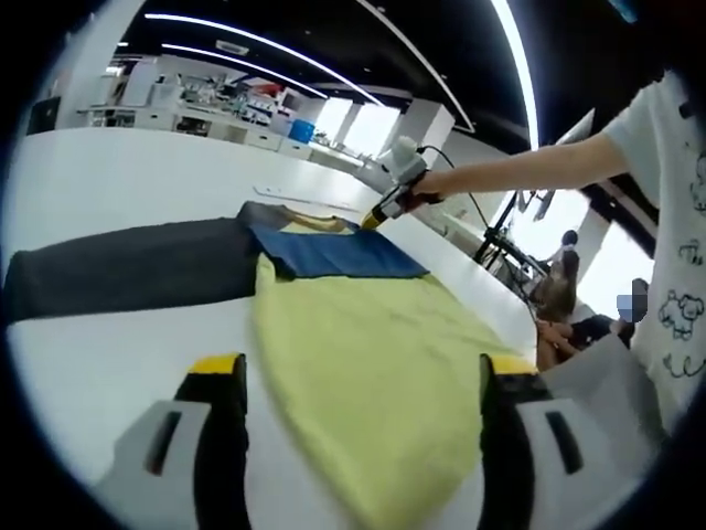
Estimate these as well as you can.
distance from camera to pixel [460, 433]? Depth: 153 mm.
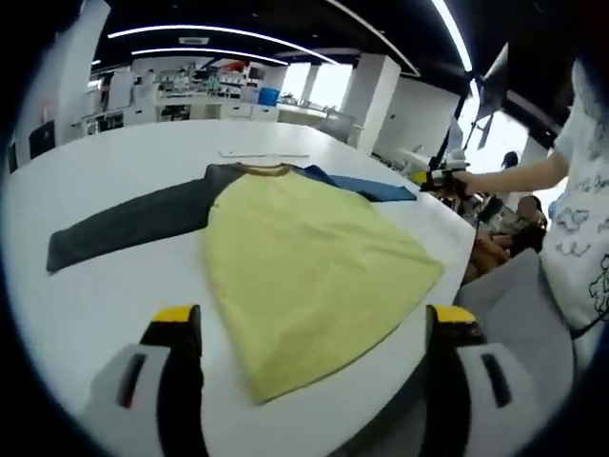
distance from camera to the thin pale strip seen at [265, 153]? Depth: 569 mm.
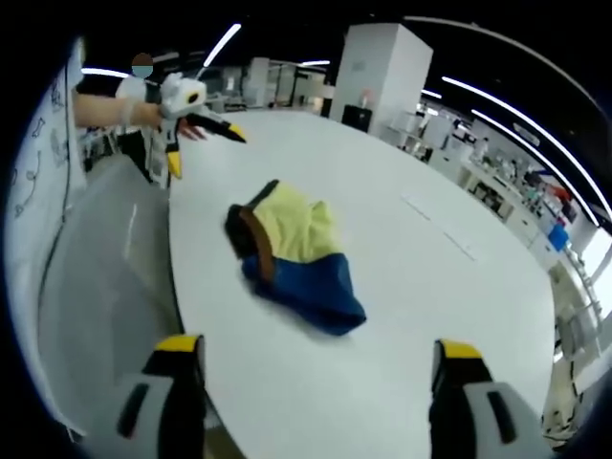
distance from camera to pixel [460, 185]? Depth: 2119 mm.
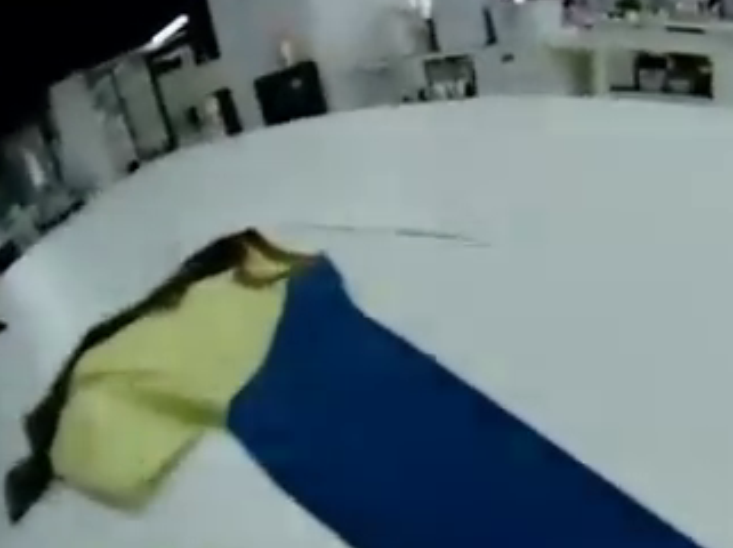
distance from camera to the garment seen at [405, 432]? Depth: 266 mm.
